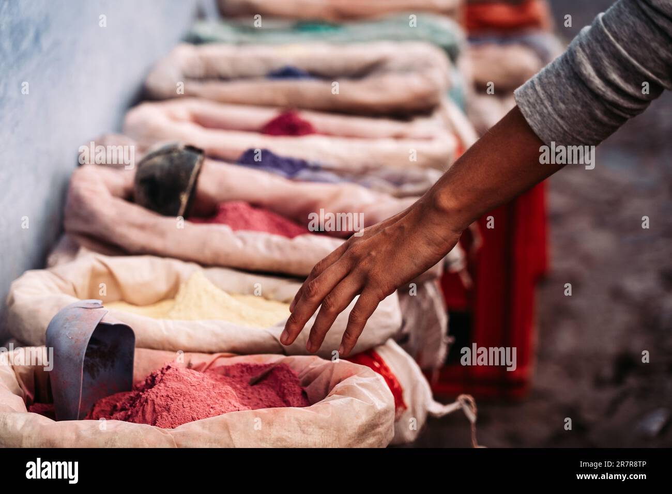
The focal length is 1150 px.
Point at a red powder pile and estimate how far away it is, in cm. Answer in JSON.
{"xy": [201, 394], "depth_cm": 92.1}
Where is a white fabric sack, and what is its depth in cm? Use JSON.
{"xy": [210, 241], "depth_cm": 115.4}
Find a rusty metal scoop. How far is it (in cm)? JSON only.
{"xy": [88, 357], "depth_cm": 96.4}
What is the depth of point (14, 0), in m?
1.140
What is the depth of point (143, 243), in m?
1.158
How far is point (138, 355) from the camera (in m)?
0.998
